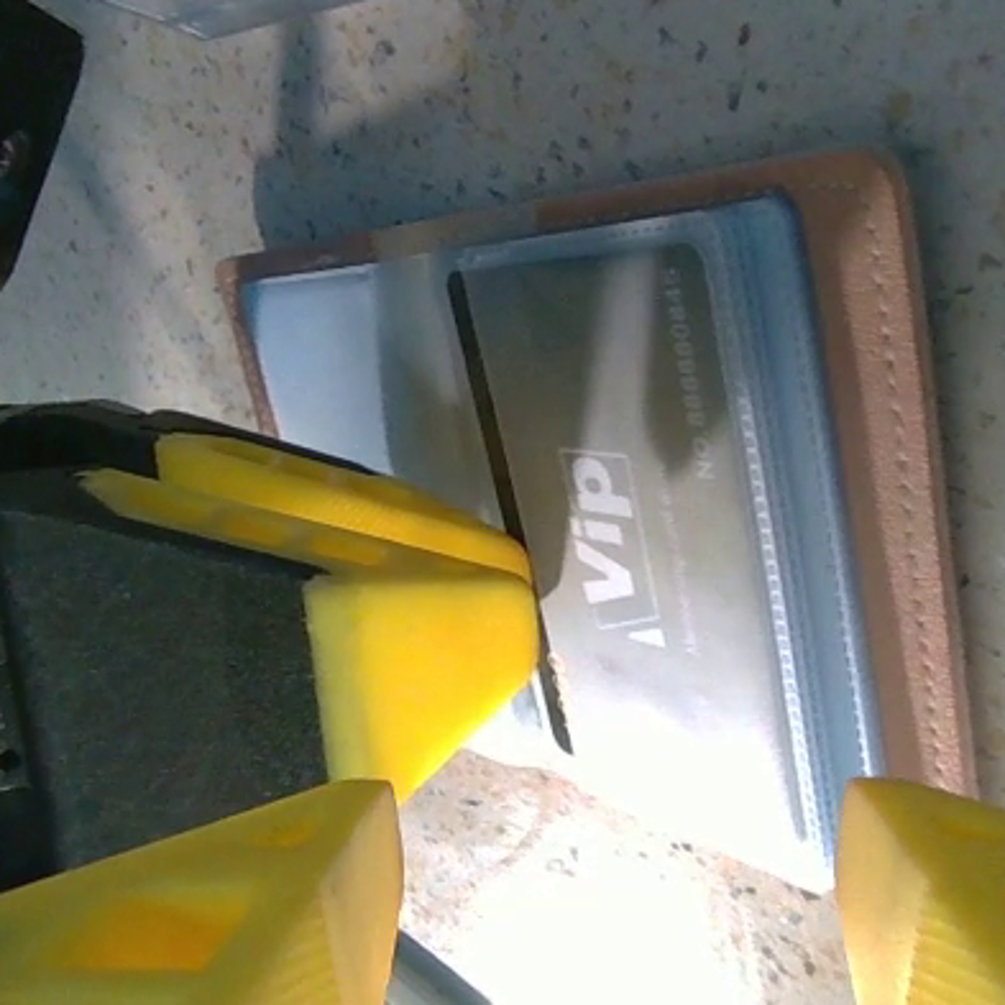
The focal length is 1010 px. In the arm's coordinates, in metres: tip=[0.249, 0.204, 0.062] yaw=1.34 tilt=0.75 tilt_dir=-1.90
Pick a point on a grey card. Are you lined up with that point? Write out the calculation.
Grey card: pixel (676, 525)
Going straight down, the gripper lands at: (861, 635)
Gap right in the image ~ -0.027 m
Gap up in the image ~ 0.007 m
Image right, in the arm's axes = (cos(yaw), sin(yaw)) = (cos(1.34), sin(1.34)) = (0.229, 0.973)
Image up, in the arm's axes = (-sin(yaw), cos(yaw)) = (-0.973, 0.229)
Move = gap right * image right + gap up * image up = -0.027 * (0.229, 0.973) + 0.007 * (-0.973, 0.229) = (-0.013, -0.025) m
Target = tip + move = (0.249, 0.204) + (-0.013, -0.025) = (0.236, 0.179) m
Distance to move = sqrt((-0.013)**2 + (-0.025)**2) = 0.028 m
Lined up (within 0.02 m)? 0.028 >= 0.02, so no
